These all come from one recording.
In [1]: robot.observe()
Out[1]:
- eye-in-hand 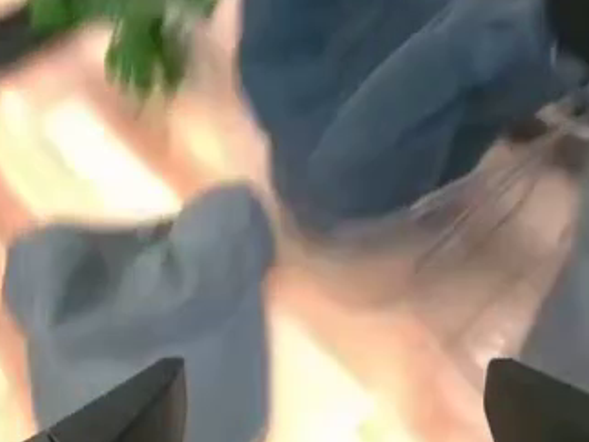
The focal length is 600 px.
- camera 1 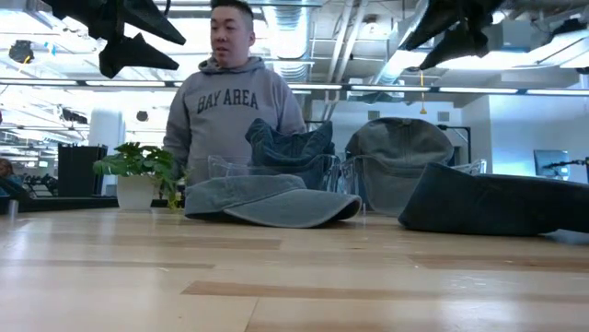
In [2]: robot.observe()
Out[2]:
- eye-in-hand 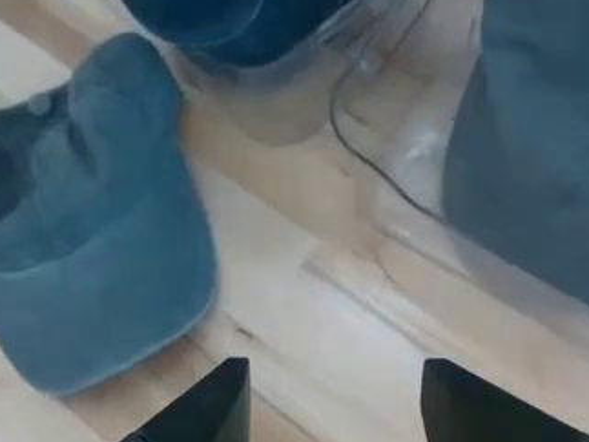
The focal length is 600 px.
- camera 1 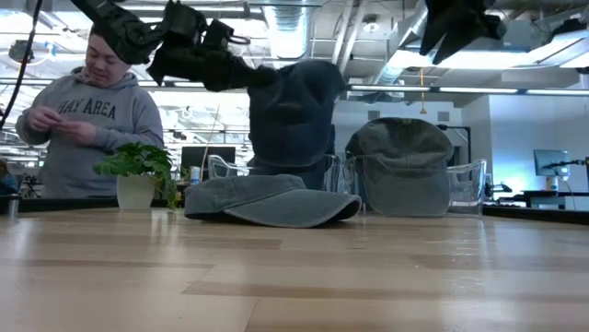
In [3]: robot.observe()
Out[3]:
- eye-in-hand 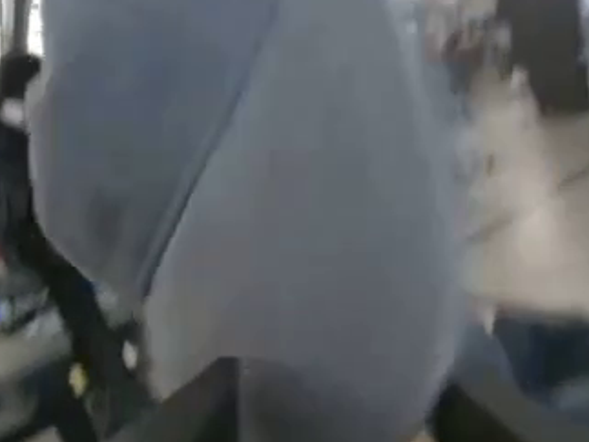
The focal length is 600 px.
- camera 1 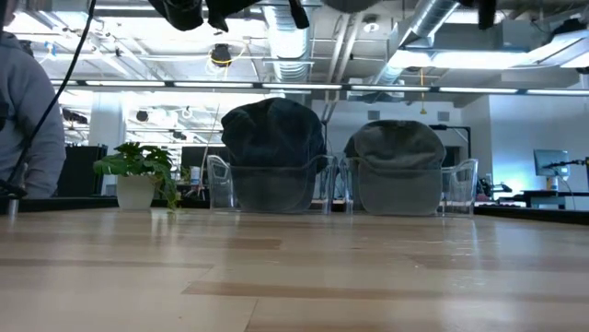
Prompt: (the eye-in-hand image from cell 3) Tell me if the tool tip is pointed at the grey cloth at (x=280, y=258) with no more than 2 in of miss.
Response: Yes.

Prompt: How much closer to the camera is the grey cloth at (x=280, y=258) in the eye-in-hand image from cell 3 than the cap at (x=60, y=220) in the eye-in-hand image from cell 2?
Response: 8.9 in.

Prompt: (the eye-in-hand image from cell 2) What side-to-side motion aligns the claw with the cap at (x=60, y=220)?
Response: 5.4 in left.

